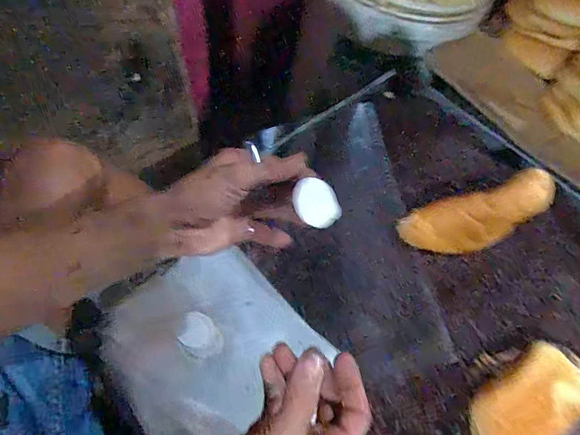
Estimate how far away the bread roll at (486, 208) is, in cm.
50.8
